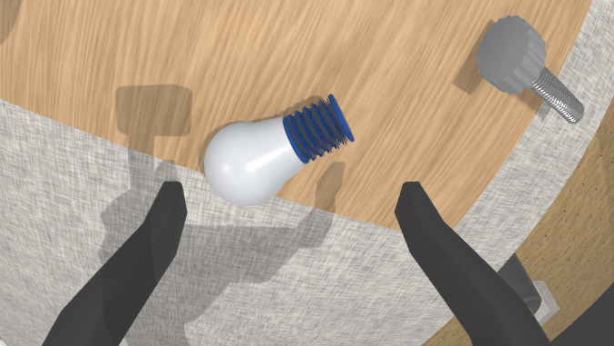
Relative to my fingers, the bolt is on my right.
Relative to the gripper, point [229, 241] is on the left.
Relative to the camera, the bulb sits at a depth of 14.8 centimeters.
